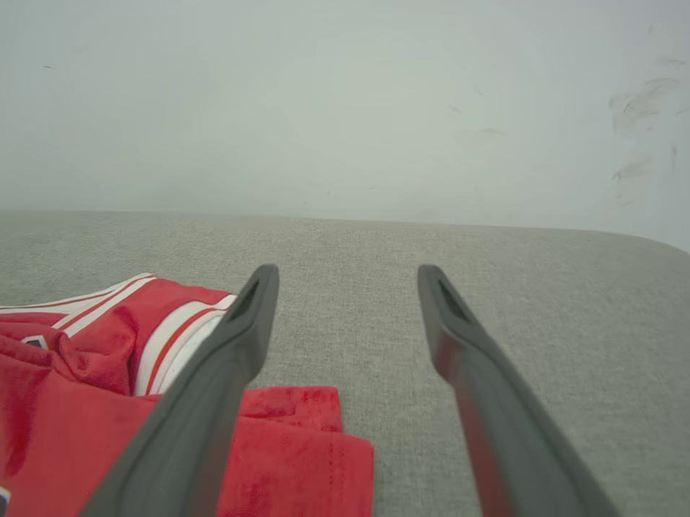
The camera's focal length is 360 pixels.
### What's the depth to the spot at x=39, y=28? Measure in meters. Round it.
0.47 meters

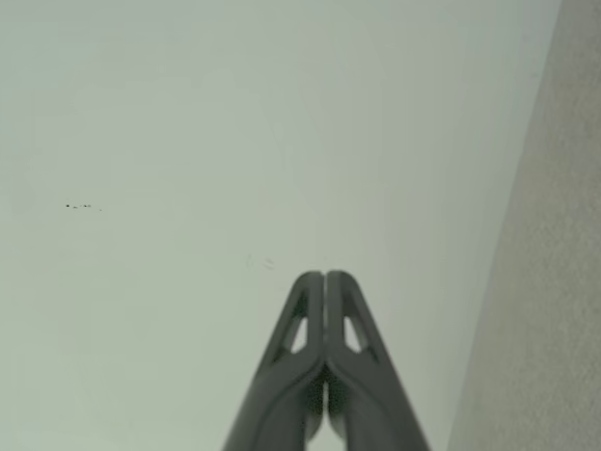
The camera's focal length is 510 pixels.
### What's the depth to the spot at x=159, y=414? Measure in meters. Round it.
0.88 meters

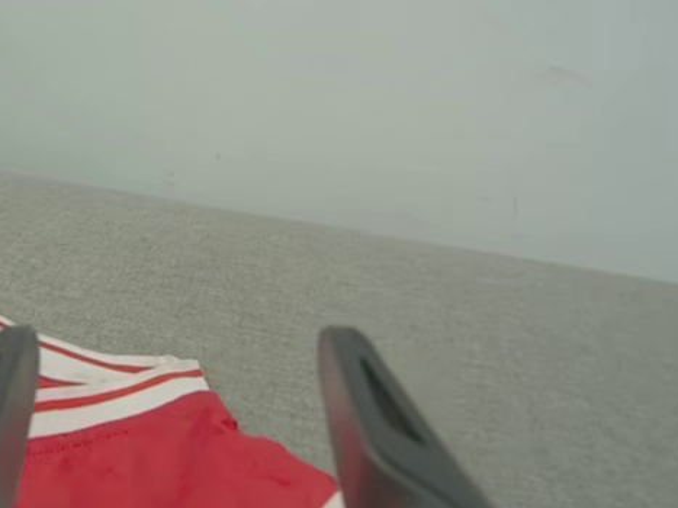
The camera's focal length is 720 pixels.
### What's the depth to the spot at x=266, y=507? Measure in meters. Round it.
0.21 meters

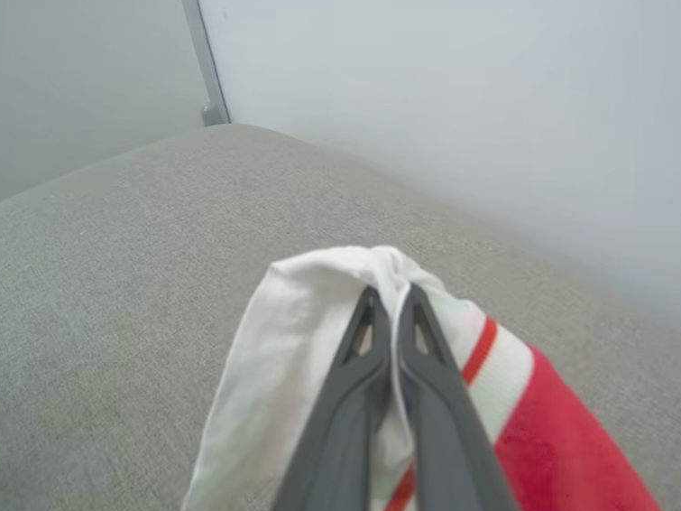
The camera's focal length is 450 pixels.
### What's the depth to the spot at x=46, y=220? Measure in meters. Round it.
0.48 meters

